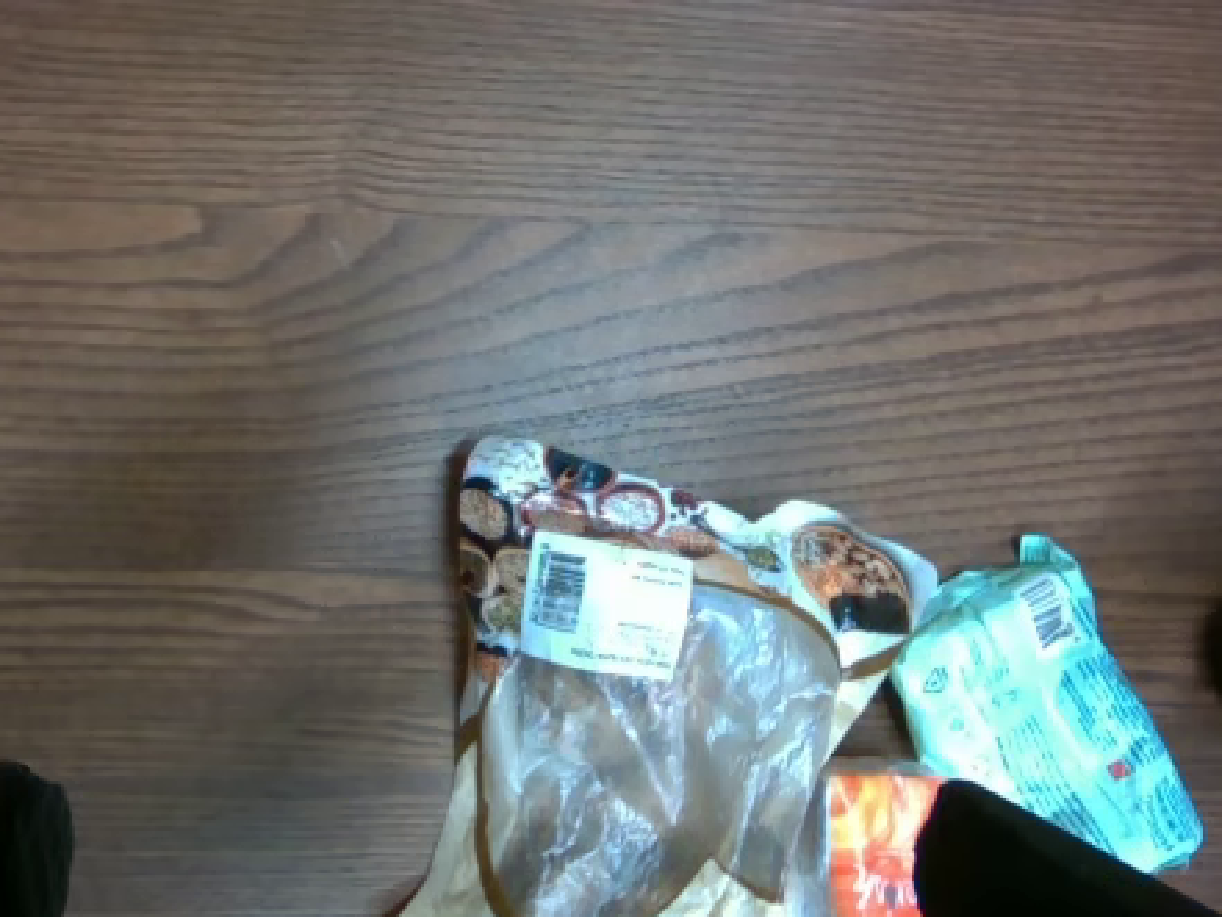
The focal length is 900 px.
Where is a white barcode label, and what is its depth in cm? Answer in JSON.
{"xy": [608, 591], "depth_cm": 27.0}
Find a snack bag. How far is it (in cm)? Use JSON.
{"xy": [1026, 716], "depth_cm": 31.3}
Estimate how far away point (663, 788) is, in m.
0.278
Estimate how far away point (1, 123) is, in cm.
29.3
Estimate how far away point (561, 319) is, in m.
0.312
